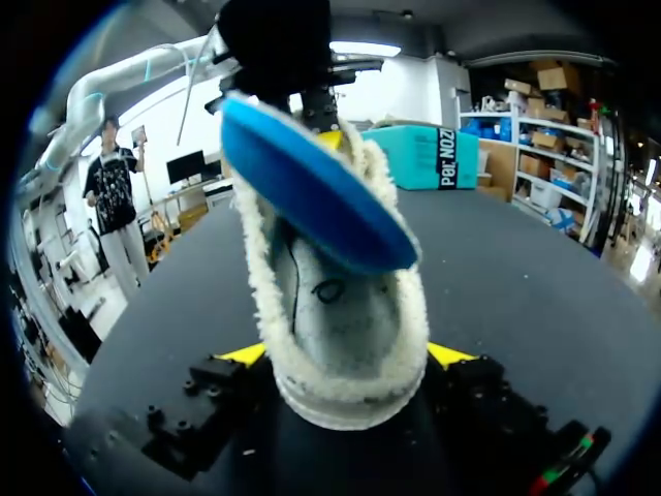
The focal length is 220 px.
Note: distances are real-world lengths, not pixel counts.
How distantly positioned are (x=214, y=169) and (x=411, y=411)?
11.175 ft

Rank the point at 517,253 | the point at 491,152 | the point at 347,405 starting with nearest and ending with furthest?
the point at 347,405, the point at 517,253, the point at 491,152

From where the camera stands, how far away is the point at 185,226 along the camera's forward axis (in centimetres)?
235.0

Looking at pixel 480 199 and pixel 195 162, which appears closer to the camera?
pixel 480 199

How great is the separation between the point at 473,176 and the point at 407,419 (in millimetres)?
569

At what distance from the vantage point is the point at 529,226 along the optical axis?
26.4 centimetres

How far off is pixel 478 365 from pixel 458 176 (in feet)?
1.67

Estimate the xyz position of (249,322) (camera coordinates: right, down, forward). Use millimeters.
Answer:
(-69, 43, 143)

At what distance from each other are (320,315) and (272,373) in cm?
3.9

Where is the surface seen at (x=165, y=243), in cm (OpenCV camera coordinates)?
(-230.5, -27.0, 207.6)

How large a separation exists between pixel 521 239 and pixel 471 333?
0.21 metres

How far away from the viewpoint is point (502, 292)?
0.14 m

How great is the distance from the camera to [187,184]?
2359mm

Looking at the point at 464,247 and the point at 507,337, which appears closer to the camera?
the point at 507,337

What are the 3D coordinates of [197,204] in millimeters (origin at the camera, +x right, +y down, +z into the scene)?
(-2251, -923, 2671)

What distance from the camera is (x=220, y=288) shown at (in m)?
0.18

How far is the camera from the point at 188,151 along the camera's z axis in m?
2.33

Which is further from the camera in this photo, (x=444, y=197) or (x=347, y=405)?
(x=444, y=197)

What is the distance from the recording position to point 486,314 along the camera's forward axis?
5.06 inches

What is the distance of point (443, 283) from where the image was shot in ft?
0.54

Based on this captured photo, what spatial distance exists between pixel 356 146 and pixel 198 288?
0.638ft

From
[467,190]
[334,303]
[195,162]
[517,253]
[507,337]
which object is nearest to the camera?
[334,303]

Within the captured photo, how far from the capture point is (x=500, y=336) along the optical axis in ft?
0.36
